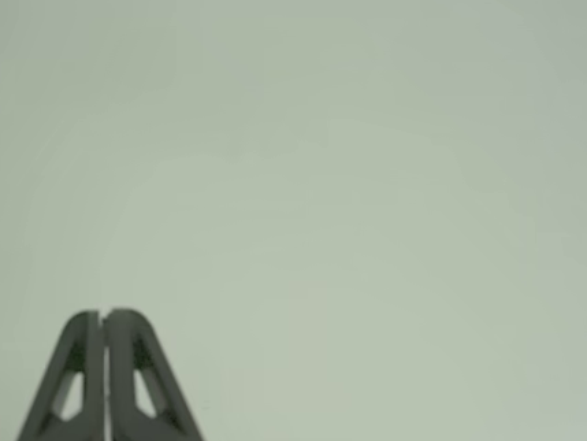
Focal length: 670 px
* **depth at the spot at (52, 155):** 624 millimeters
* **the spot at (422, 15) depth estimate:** 651 millimeters
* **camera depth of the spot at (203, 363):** 772 millimeters
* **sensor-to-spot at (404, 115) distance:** 689 millimeters
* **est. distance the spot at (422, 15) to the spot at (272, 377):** 412 millimeters
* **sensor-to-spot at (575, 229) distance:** 785 millimeters
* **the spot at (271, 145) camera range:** 673 millimeters
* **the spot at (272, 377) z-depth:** 801 millimeters
